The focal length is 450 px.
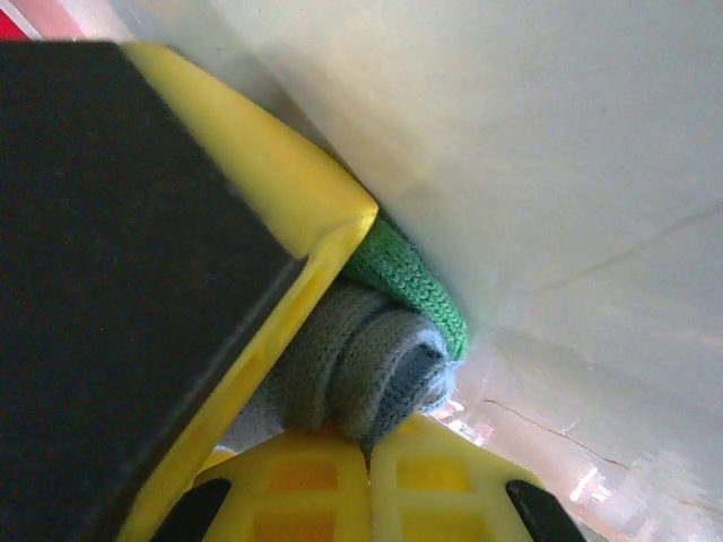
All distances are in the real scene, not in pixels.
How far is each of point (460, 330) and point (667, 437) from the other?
34 millimetres

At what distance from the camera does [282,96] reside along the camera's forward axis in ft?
0.229

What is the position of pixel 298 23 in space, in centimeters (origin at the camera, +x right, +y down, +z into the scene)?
(-0.7, -3.0, 5.4)

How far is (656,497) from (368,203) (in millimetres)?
77

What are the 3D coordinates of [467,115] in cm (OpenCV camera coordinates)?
(1.1, -1.6, 4.5)

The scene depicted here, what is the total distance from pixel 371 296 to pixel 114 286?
41 millimetres

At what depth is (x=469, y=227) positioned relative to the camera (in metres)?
0.059

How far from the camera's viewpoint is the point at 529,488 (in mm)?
61

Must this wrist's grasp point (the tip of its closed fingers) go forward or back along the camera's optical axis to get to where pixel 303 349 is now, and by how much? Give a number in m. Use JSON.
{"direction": "back", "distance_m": 0.024}

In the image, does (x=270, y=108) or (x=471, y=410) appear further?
(x=471, y=410)

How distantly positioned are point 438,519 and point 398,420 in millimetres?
15

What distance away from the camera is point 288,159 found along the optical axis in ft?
0.197

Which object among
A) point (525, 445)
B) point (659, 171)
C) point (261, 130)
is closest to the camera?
point (659, 171)

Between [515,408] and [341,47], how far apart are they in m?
0.085

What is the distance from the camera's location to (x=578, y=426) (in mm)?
83

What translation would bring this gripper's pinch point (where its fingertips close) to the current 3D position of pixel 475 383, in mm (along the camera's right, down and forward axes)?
(27, -6, 14)

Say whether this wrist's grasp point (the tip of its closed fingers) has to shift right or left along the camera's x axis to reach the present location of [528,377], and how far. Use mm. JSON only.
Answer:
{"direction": "right", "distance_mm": 30}

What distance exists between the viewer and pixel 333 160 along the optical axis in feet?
0.237

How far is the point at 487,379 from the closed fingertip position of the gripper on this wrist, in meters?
0.030

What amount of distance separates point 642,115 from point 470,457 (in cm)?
5.6

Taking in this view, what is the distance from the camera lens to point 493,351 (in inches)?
3.35

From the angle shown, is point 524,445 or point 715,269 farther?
point 524,445

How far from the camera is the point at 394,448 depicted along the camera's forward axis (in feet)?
0.238

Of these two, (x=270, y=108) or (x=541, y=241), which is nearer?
(x=541, y=241)

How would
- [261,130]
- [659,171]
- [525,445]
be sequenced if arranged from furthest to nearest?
1. [525,445]
2. [261,130]
3. [659,171]

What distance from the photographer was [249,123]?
0.060 m

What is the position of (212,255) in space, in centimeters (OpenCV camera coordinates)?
(-1.4, -0.1, 4.3)
